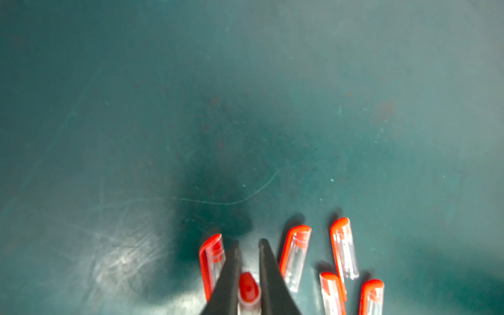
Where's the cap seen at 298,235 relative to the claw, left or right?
Pretty sure it's right.
